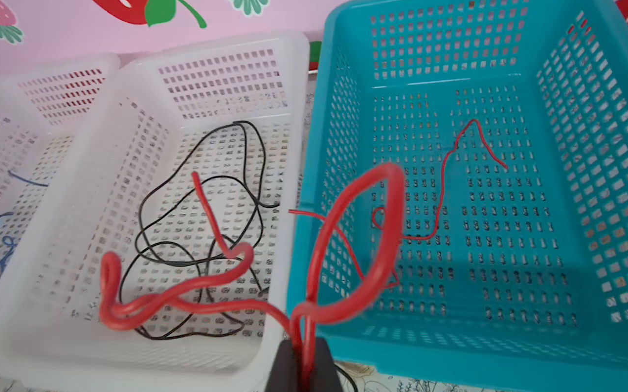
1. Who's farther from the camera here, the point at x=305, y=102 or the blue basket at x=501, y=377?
the point at x=305, y=102
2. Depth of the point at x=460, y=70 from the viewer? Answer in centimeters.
40.5 cm
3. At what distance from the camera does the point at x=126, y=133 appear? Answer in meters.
0.411 m
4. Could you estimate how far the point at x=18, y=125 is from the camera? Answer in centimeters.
52.3 cm
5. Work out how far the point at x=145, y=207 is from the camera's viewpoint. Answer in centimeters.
42.3 cm
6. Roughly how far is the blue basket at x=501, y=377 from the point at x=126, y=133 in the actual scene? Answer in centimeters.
44.2 cm
